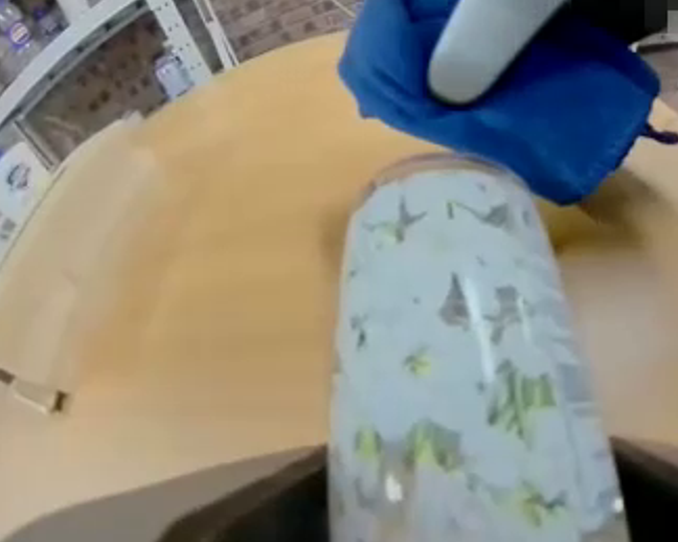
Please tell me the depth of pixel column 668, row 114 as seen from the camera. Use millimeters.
139mm
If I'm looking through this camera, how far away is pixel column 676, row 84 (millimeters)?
1039mm
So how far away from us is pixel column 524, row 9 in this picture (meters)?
0.074m
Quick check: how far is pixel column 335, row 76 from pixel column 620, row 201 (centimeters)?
33.9cm
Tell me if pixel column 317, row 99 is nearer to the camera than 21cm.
no
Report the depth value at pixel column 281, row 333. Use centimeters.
16.5cm
